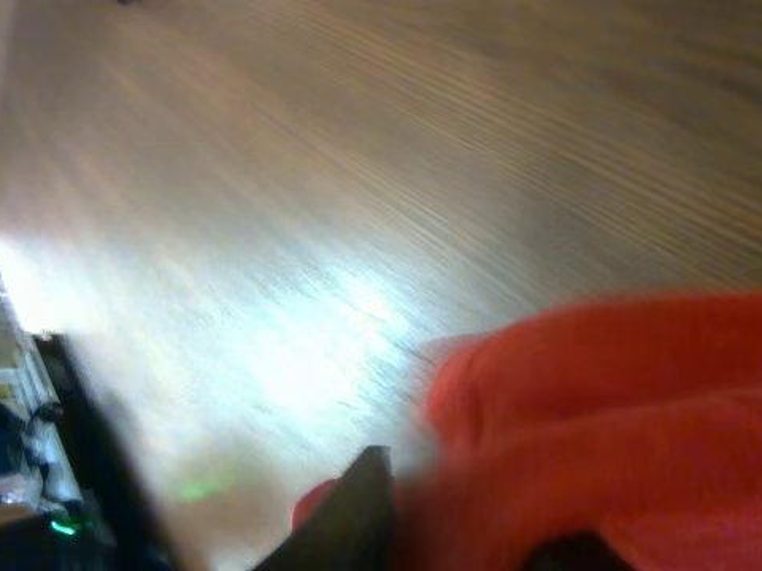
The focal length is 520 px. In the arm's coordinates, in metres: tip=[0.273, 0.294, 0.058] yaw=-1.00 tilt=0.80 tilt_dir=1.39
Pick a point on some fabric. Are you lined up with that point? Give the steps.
Fabric: pixel (718, 429)
Going straight down, the gripper lands at: (563, 428)
Offset right in the image ≈ 0.038 m
Offset up in the image ≈ 0.006 m
Image right, in the arm's axes = (cos(yaw), sin(yaw)) = (cos(-1.00), sin(-1.00)) = (0.540, -0.841)
Image up, in the arm's axes = (-sin(yaw), cos(yaw)) = (0.841, 0.540)
Move = offset right * image right + offset up * image up = 0.038 * (0.540, -0.841) + 0.006 * (0.841, 0.540) = (0.026, -0.029) m
Goal = tip + move = (0.273, 0.294) + (0.026, -0.029) = (0.299, 0.265) m
Distance to move = sqrt(0.026^2 + (-0.029)^2) = 0.039 m
Lined up (within 0.02 m)? 0.039 >= 0.02, so no
